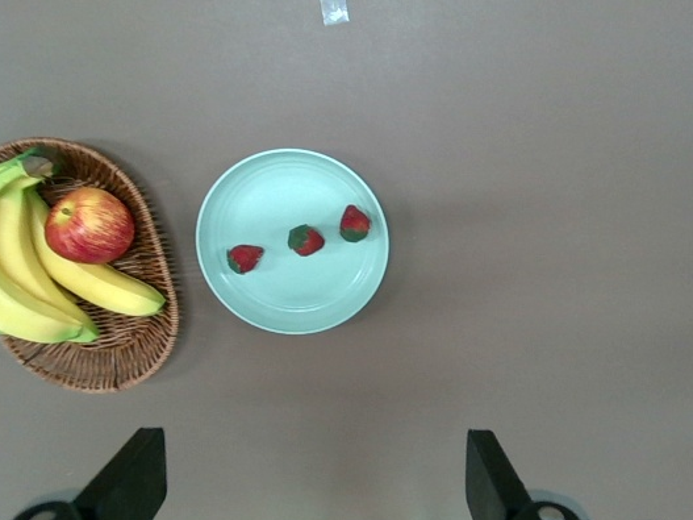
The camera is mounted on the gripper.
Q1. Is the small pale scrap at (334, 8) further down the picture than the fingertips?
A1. Nope.

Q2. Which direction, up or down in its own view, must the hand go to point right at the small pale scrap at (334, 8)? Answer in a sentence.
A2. To face the small pale scrap at (334, 8) head-on, the arm should shift in its camera frame up.

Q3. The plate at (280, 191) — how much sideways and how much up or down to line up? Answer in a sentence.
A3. To point right at the plate at (280, 191), I need to shift 6.2 centimeters to the left and 8.8 centimeters up.

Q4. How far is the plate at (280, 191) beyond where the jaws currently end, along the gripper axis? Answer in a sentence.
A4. Measured along the approach axis, the fingertips are short of the plate at (280, 191) by 37.6 centimeters.

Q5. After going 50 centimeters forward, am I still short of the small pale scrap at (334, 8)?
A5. Nope

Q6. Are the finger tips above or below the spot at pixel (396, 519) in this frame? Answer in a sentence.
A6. In the frame, the finger tips are above the spot at pixel (396, 519).

